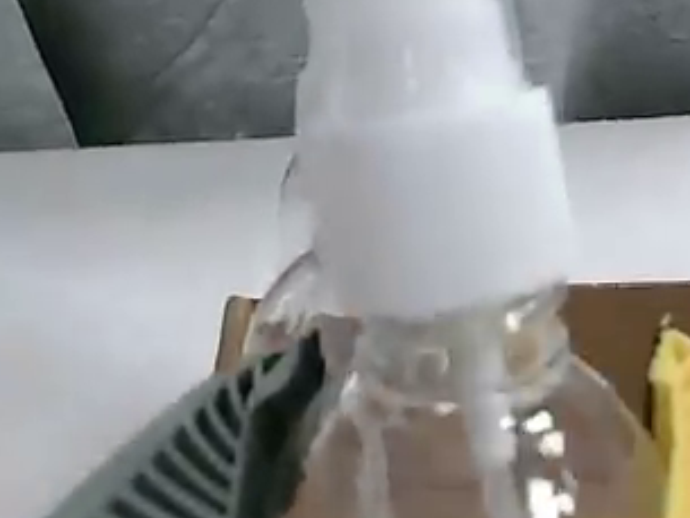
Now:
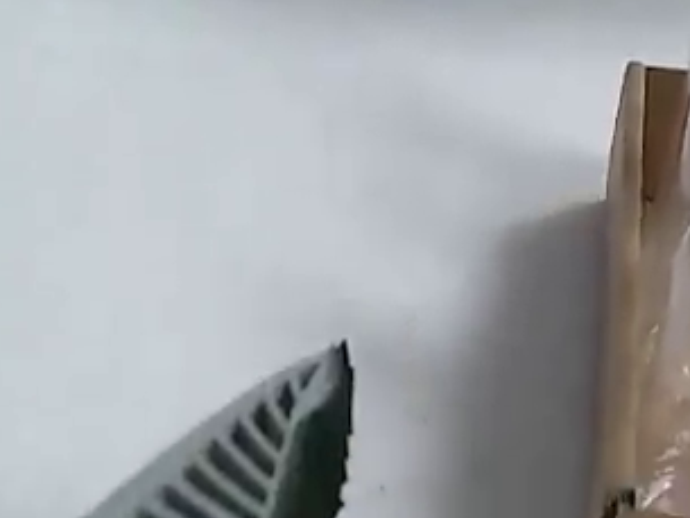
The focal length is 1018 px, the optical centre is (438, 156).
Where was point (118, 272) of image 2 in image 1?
out of view
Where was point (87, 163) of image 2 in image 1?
out of view
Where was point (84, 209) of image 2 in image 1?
out of view
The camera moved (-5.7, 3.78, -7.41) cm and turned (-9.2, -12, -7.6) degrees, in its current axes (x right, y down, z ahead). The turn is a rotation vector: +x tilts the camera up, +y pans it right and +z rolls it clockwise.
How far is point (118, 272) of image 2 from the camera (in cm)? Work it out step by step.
Same point in image 1: out of view, so can't triangulate
Depth ≈ 31.5 cm
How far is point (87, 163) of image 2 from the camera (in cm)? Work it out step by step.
Same point in image 1: out of view, so can't triangulate
Depth ≈ 35.7 cm
